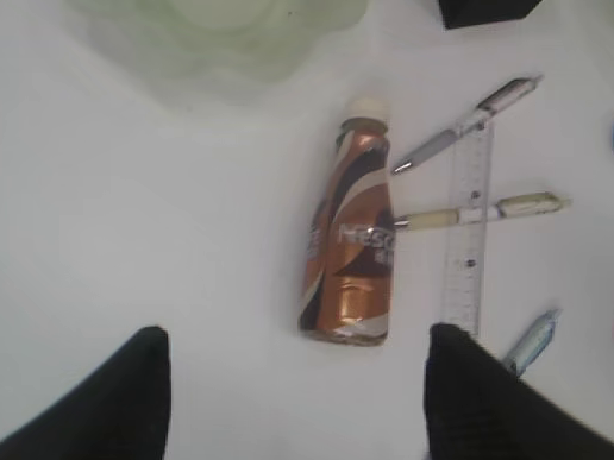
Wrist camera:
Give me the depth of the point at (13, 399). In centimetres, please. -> 35.6cm
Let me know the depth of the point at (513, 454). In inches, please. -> 3.2in
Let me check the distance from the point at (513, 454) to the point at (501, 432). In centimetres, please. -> 0.4cm
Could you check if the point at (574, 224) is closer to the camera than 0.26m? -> no
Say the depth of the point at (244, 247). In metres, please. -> 0.401m
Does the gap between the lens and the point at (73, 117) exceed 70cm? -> no
